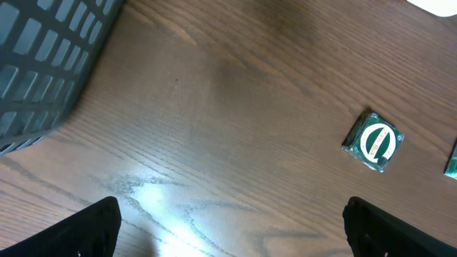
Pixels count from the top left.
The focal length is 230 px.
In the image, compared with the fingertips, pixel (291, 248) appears lower.
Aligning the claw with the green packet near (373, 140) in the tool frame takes 20.4 centimetres to the right and 8.5 centimetres down.
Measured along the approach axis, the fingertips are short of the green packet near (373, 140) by 21.6 centimetres.
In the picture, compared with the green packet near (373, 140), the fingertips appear lower.
